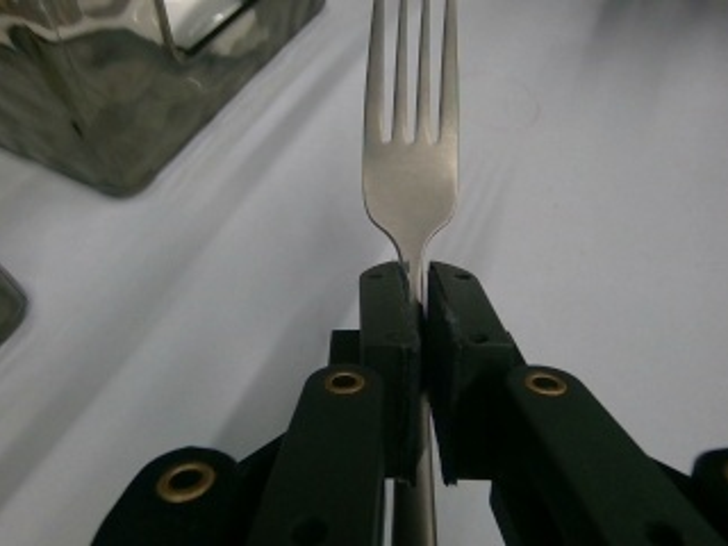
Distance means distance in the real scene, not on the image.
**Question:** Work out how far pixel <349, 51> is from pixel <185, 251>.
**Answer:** Approx. 125mm

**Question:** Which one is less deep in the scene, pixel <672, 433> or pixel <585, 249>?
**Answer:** Pixel <672, 433>

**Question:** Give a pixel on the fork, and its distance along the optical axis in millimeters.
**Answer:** <410, 180>, 114mm

